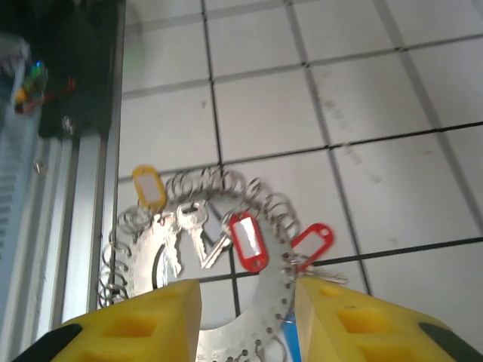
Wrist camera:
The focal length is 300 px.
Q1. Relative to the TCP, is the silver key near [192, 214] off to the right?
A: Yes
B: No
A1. B

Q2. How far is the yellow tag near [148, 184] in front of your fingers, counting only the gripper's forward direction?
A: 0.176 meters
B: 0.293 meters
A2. A

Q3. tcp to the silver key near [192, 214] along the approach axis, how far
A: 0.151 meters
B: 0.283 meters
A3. A

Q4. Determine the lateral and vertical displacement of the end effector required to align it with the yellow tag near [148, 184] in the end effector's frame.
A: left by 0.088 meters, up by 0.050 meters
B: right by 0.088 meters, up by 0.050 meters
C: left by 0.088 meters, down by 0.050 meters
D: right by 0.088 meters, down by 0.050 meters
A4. C

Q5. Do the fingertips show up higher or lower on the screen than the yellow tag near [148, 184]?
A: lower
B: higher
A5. A

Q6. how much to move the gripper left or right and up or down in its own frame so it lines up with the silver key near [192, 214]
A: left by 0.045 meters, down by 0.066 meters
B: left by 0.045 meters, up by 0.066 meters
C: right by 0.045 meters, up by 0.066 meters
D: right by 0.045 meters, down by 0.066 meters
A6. A

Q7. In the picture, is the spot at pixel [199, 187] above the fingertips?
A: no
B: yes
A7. B

